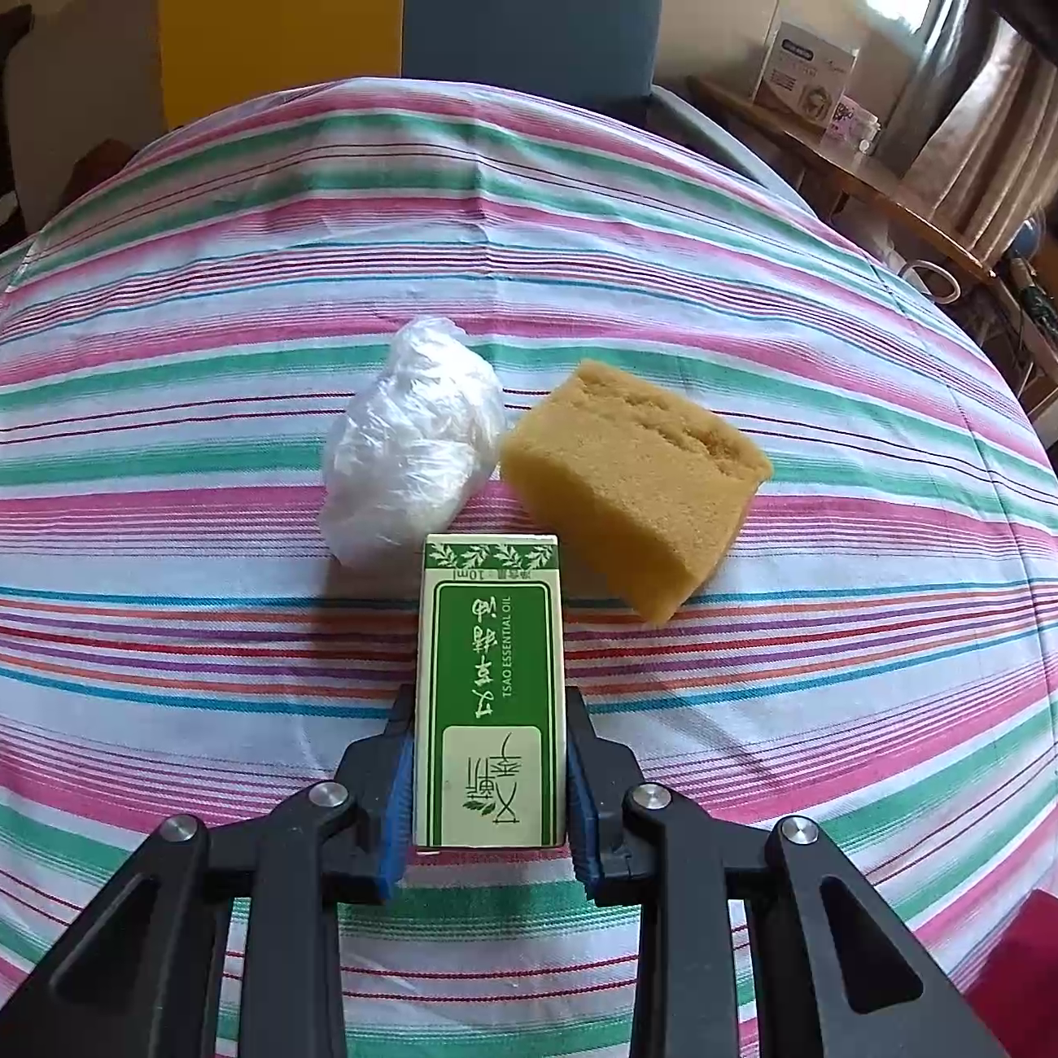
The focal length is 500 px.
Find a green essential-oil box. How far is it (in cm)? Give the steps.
Position in the image: (491, 732)
Endpoints: (417, 690), (562, 690)
Apparent size = 562 - 417 = 145 px
Physical size ≈ 3.0 cm
Distance from the camera = focal length × physical size / apparent size = 500 × 3.0 / 145 = 10.3 cm
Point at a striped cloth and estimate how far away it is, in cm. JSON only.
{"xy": [125, 626], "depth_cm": 12.8}
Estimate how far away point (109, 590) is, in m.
0.13
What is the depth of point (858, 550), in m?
0.16
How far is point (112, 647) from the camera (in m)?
0.12
